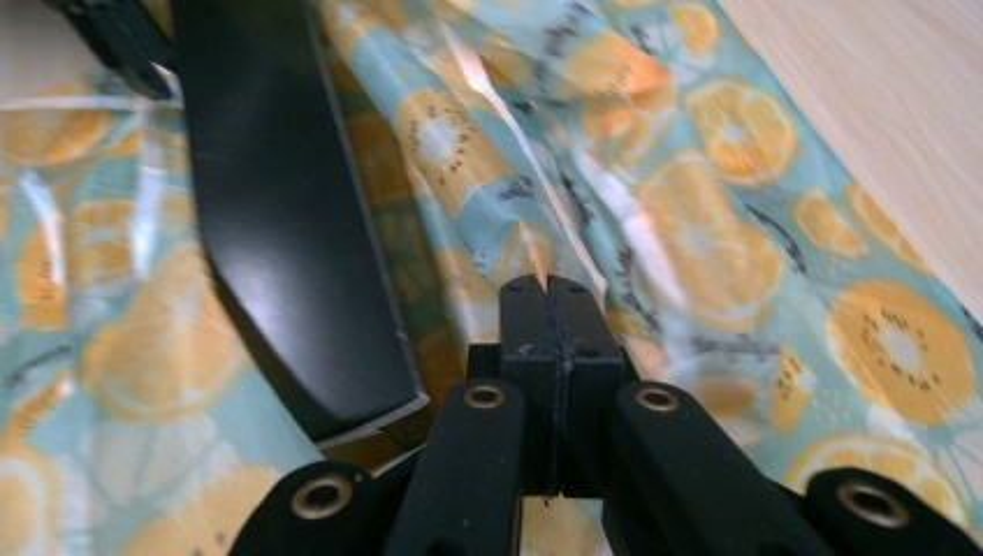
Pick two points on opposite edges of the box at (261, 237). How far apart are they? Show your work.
Real size ≈ 4.8 cm
Opposite edges: (205, 255), (364, 206)
Size in the image = √((364 − 205)² + (255 − 206)²) = 166 px
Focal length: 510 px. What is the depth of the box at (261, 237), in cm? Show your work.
Distance = focal length × real size ÷ size in the image = 510 × 4.8 ÷ 166 = 14.7 cm
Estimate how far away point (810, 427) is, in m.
0.169
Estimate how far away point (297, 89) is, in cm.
17.1
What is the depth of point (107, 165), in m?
0.214
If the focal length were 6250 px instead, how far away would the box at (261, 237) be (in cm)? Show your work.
Distance = focal length × real size ÷ size in the image = 6250 × 4.8 ÷ 166 = 180.7 cm
